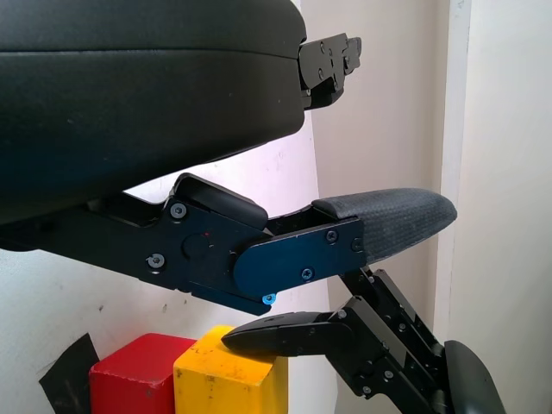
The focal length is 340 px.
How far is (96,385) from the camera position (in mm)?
150

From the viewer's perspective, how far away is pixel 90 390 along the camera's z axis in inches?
6.00

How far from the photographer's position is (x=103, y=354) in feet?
0.534

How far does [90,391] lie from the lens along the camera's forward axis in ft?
0.500
